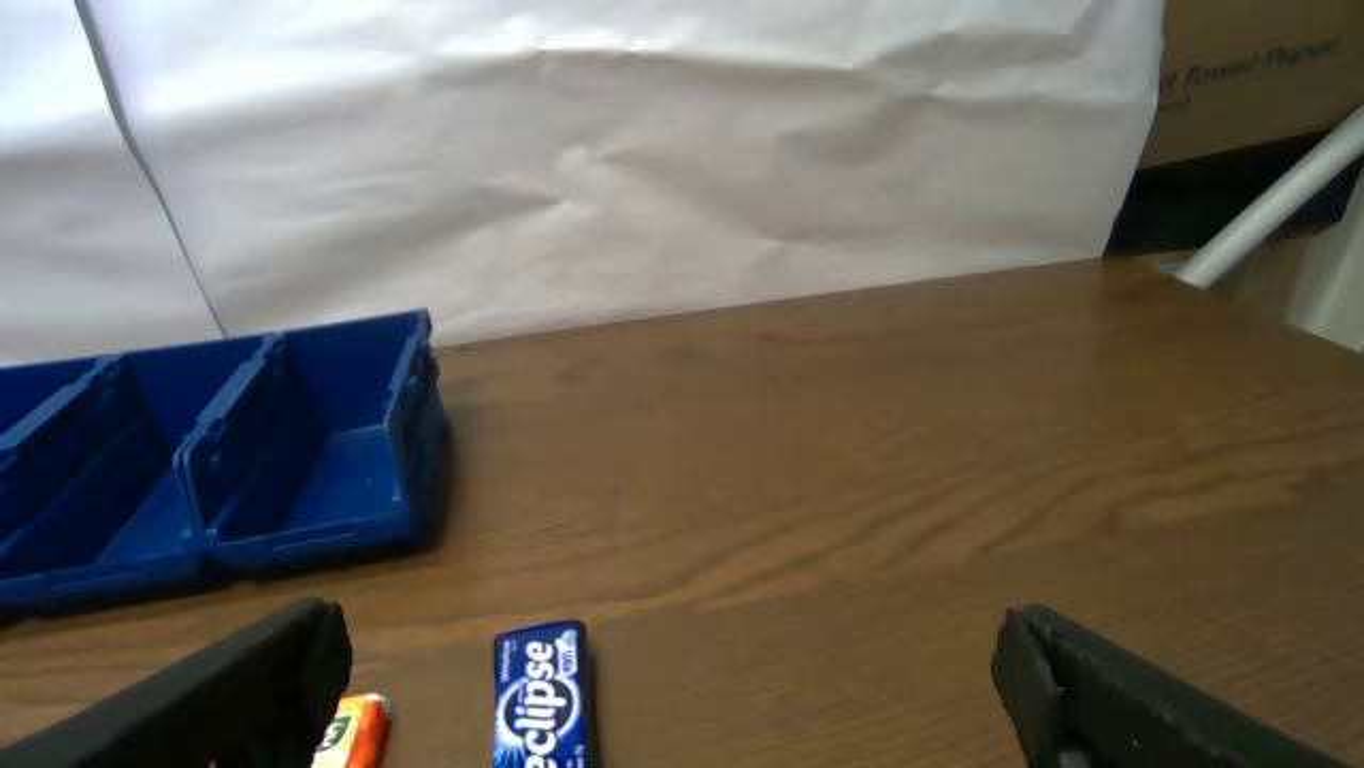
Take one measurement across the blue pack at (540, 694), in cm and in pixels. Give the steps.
Real span ≈ 3.5 cm
Edges: (497, 694), (589, 694)
Span in pixels = 589 − 497 = 92 px
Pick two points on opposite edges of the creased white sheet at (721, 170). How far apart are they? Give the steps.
Real span ≈ 80.3 cm
Edges: (152, 170), (1130, 170)
Span in pixels = 1130 − 152 = 978 px
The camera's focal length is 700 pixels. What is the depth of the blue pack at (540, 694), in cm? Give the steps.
Distance from the camera = focal length × real span ÷ span in pixels = 700 × 3.5 ÷ 92 = 26.6 cm
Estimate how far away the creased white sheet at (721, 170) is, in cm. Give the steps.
Distance from the camera = focal length × real span ÷ span in pixels = 700 × 80.3 ÷ 978 = 57.5 cm
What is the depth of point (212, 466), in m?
0.347
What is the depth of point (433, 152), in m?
0.521
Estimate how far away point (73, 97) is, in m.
0.469
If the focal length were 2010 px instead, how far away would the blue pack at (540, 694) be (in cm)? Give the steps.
Distance from the camera = focal length × real span ÷ span in pixels = 2010 × 3.5 ÷ 92 = 76.5 cm
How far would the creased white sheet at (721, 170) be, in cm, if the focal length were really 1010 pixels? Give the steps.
Distance from the camera = focal length × real span ÷ span in pixels = 1010 × 80.3 ÷ 978 = 82.9 cm
